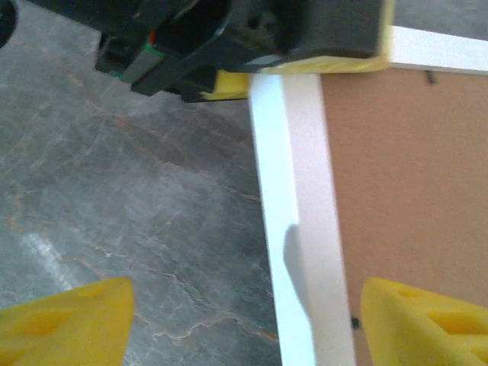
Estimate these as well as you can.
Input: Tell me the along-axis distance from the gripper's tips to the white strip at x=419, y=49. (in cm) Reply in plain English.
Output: Close to 9.3 centimetres.
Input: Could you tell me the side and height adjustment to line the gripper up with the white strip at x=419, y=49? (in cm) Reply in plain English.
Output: I'd say 8.6 centimetres to the right and 6.7 centimetres up.
